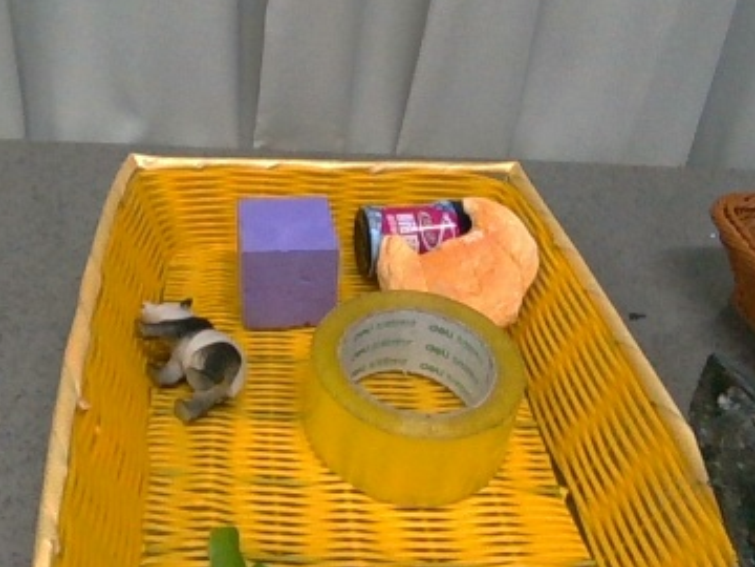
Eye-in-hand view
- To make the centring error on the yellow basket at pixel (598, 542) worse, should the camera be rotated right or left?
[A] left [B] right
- A
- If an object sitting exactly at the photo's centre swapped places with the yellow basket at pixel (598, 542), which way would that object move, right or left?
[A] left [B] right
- B
